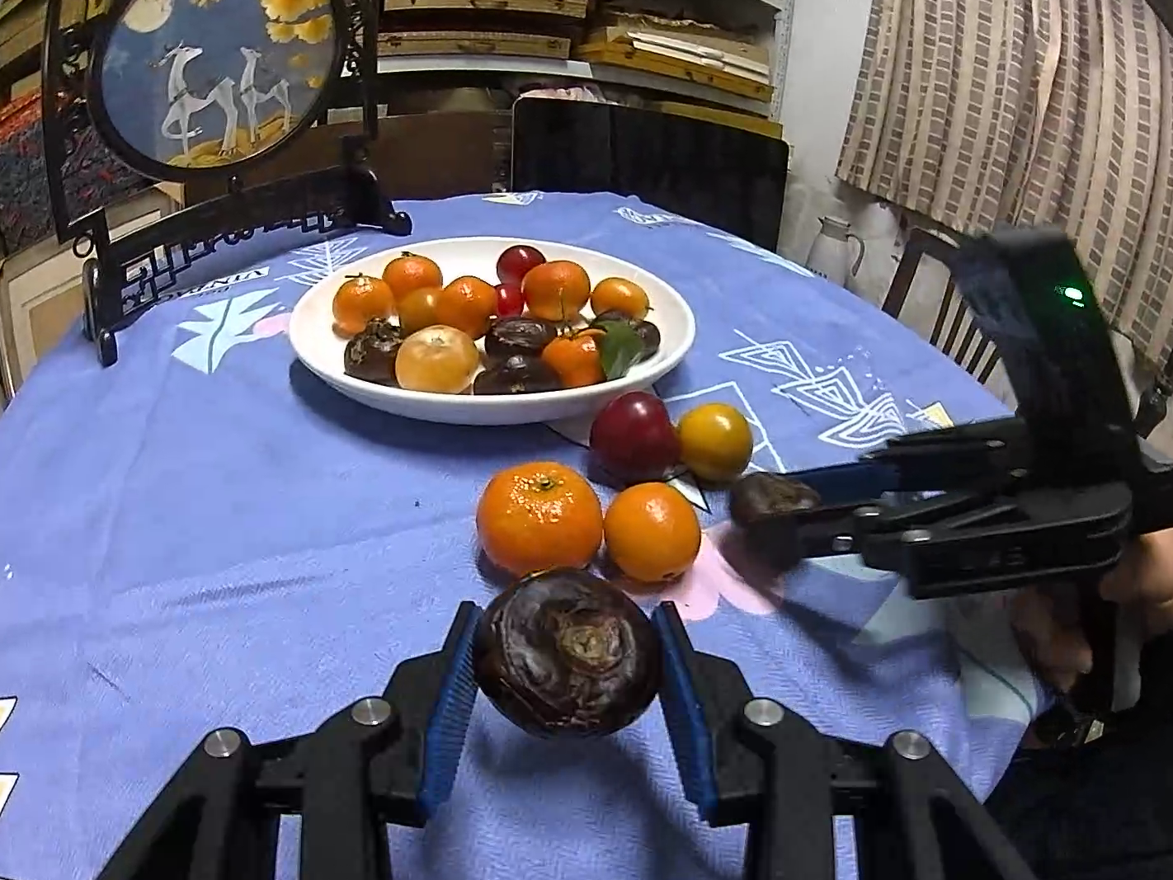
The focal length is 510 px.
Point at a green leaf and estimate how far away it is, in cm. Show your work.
Location: (620, 345)
Endpoints: (614, 320), (627, 372)
Size in pixels = √((627 − 614)² + (372 − 320)²) = 54 px
Actual size ≈ 2.7 cm
Distance from the camera = focal length × actual size ÷ size in pixels = 510 × 2.7 ÷ 54 = 25.5 cm
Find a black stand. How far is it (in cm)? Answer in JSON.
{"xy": [304, 200], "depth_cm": 47.1}
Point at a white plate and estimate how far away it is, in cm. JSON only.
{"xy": [469, 256], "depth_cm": 38.7}
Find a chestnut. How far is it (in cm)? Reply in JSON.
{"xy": [570, 657], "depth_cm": 10.1}
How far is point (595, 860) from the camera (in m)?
0.111
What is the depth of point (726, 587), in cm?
18.9
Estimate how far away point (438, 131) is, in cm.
103.8
